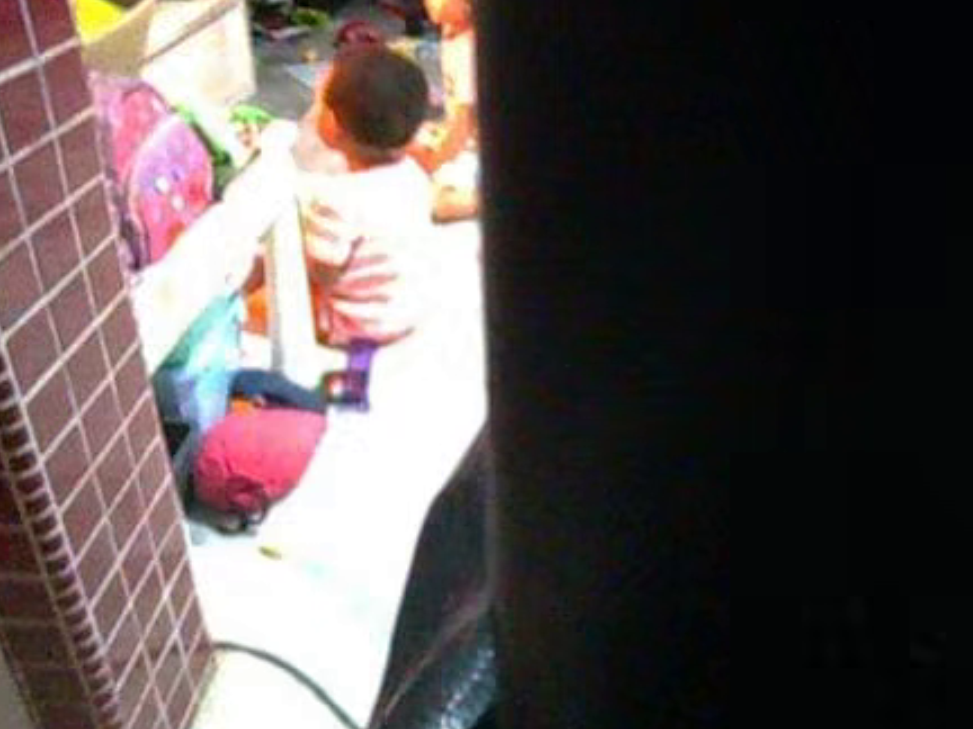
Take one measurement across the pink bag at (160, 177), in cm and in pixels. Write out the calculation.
True size: about 17.3 cm
Endpoints: (138, 79), (174, 239)
Size in the image = sqrt((174 - 138)^2 + (239 - 79)^2) = 164 px
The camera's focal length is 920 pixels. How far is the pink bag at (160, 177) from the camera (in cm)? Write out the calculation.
Distance = focal length * true size / size in the image = 920 * 17.3 / 164 = 97.0 cm
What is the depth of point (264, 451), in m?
1.15
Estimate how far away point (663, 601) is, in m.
0.07
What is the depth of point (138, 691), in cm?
80.1
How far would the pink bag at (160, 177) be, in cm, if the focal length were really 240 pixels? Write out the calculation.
Distance = focal length * true size / size in the image = 240 * 17.3 / 164 = 25.3 cm
